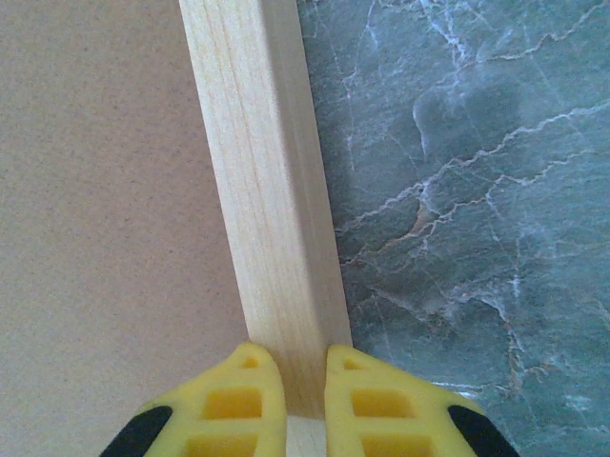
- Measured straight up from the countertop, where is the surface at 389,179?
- 0.0 centimeters
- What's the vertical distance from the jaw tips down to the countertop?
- 1.7 centimeters
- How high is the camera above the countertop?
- 9.7 centimeters
